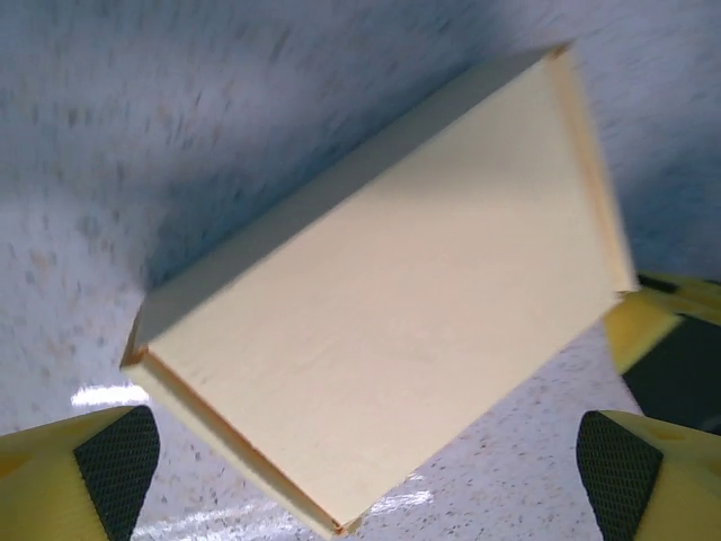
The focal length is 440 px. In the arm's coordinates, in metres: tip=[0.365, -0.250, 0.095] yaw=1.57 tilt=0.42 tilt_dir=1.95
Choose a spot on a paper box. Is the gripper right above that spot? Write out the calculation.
Paper box: pixel (334, 344)
Spot straight below the gripper: (312, 343)
Offset right in the picture ≈ 0.006 m
Offset up in the picture ≈ -0.002 m
Picture right, in the arm's axes = (cos(yaw), sin(yaw)) = (cos(1.57), sin(1.57)) = (0.001, 1.000)
Picture up, in the arm's axes = (-sin(yaw), cos(yaw)) = (-1.000, 0.001)
Move = offset right × picture right + offset up × picture up = 0.006 × (0.001, 1.000) + (-0.002) × (-1.000, 0.001) = (0.002, 0.006) m
New position = tip + move = (0.365, -0.250) + (0.002, 0.006) = (0.367, -0.244) m
Distance to move = √(0.002² + 0.006²) = 0.006 m
Lined up (within 0.02 m)? 0.006 < 0.02, so yes
